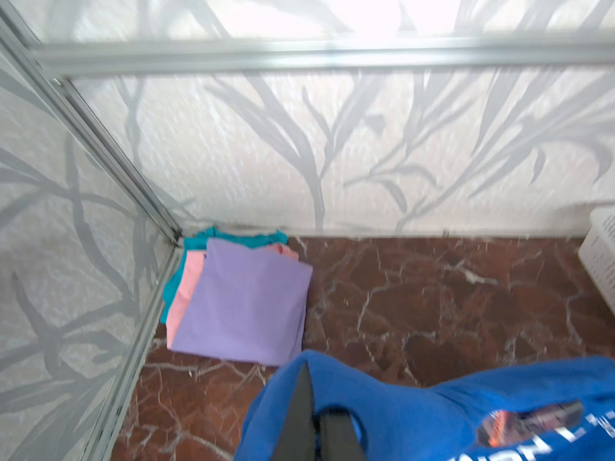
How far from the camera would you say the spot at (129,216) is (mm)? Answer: 589
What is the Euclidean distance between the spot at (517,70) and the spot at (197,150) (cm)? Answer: 55.0
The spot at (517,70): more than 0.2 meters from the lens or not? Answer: yes
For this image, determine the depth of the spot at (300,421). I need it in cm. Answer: 6.7
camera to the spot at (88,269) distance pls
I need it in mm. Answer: 500
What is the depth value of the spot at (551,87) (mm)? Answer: 378
